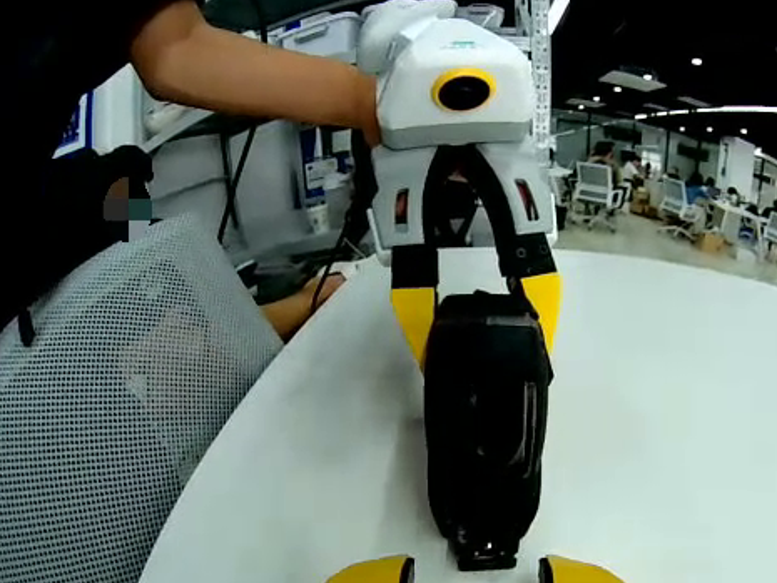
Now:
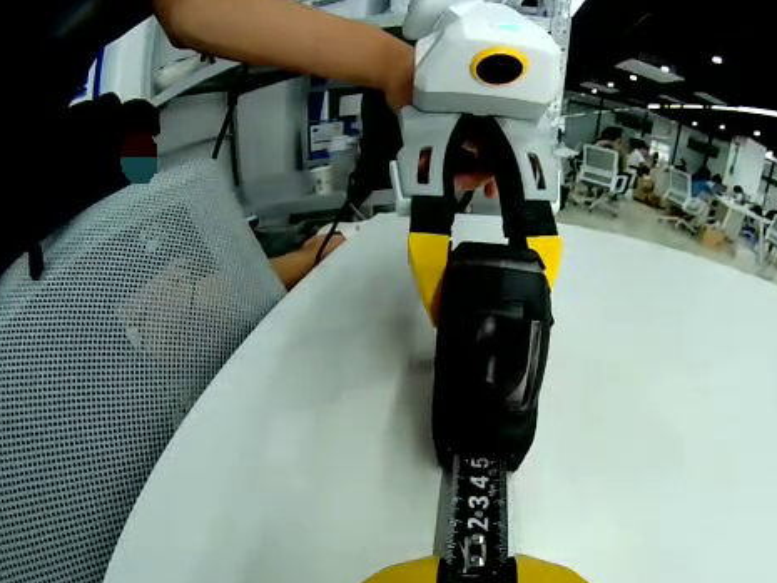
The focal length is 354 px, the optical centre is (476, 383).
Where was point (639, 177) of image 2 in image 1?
[634, 190]
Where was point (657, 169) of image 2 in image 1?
[651, 180]
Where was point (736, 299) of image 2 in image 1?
[741, 309]
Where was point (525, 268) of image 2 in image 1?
[514, 322]
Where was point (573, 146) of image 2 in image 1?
[566, 164]
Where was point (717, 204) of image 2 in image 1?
[713, 208]
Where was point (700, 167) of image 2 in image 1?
[693, 173]
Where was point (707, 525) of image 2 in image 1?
[725, 562]
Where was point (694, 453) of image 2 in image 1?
[708, 486]
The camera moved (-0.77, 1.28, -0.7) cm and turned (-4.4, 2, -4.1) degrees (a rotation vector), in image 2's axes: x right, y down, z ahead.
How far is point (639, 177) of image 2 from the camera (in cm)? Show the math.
Same point in image 1: (634, 190)
Lens distortion: too large to triangulate
Estimated depth ≈ 384.0 cm
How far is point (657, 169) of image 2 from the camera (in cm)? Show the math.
Same point in image 1: (651, 180)
Lens distortion: too large to triangulate
Estimated depth ≈ 369.3 cm
